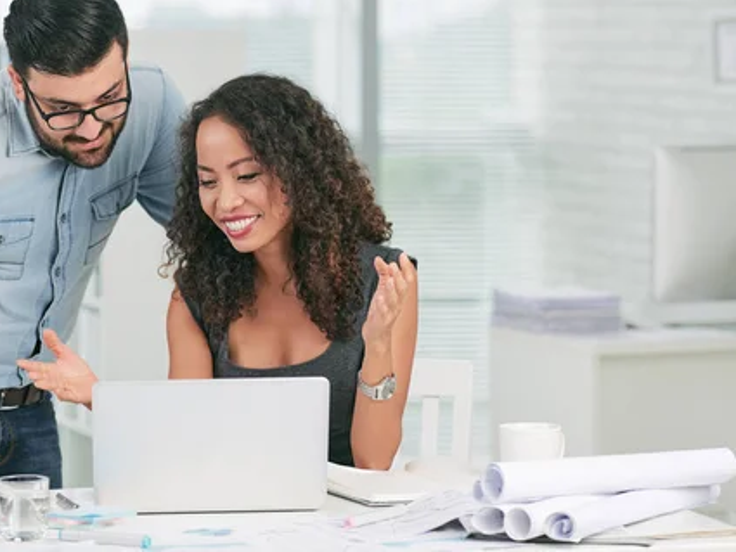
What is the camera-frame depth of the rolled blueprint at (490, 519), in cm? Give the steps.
Opposite edges: (470, 531), (511, 506)
Physical size across the view ≈ 6.3 cm
Apparent size = sqrt((511 - 470)^2 + (531 - 506)^2) = 48 px
Focal length ≈ 2610 px
Depth = focal length * physical size / apparent size = 2610 * 6.3 / 48 = 342.6 cm
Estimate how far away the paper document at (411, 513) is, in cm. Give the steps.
Opposite edges: (349, 534), (475, 499)
Physical size across the view ≈ 17.4 cm
Apparent size = sqrt((475 - 349)^2 + (534 - 499)^2) = 131 px
Depth = focal length * physical size / apparent size = 2610 * 17.4 / 131 = 346.7 cm
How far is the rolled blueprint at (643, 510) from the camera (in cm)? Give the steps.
Opposite edges: (545, 534), (717, 485)
Physical size across the view ≈ 23.0 cm
Apparent size = sqrt((717 - 545)^2 + (534 - 485)^2) = 179 px
Depth = focal length * physical size / apparent size = 2610 * 23.0 / 179 = 335.4 cm
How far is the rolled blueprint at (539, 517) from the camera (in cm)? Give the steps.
Opposite edges: (503, 520), (608, 496)
Physical size across the view ≈ 13.7 cm
Apparent size = sqrt((608 - 503)^2 + (520 - 496)^2) = 108 px
Depth = focal length * physical size / apparent size = 2610 * 13.7 / 108 = 331.1 cm
